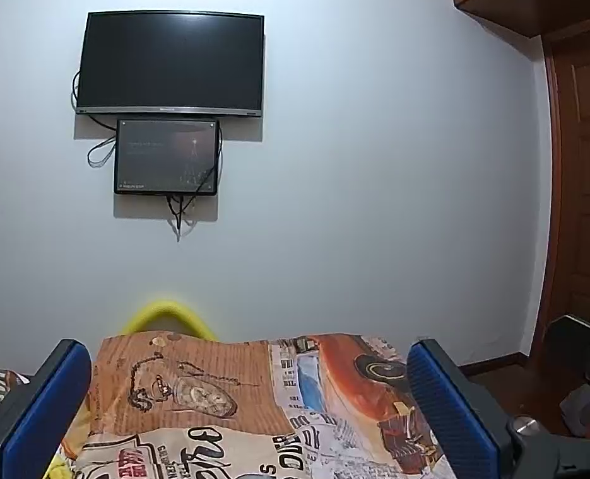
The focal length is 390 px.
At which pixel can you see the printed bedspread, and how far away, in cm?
[185,433], 56.6 cm

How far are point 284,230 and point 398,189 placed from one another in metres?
0.573

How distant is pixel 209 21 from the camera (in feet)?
4.458

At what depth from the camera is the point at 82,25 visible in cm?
128.1

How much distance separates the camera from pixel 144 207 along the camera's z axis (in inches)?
57.33

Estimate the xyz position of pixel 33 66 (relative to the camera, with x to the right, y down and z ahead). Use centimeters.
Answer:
(-108.2, -74.1, 124.4)

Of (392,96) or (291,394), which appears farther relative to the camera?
(392,96)

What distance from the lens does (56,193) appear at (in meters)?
1.345

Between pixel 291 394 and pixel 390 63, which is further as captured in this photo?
pixel 390 63

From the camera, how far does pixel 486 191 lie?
1907mm

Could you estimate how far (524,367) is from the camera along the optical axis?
81.24 inches

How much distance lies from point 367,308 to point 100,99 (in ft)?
4.799

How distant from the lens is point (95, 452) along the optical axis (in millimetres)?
508

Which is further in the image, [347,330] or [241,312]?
[347,330]

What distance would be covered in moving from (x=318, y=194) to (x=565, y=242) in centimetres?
149.8

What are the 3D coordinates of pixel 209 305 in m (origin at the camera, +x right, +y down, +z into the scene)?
(-0.353, 0.275, 1.571)

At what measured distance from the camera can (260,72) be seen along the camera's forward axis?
1.443 meters

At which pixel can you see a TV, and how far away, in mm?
(173, 63), 1342 mm

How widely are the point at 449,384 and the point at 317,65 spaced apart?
1.684 m
